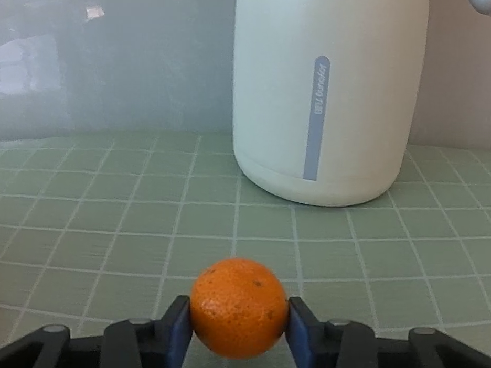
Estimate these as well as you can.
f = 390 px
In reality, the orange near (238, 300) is 3.1 cm wide.
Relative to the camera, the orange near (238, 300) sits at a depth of 11.5 cm.
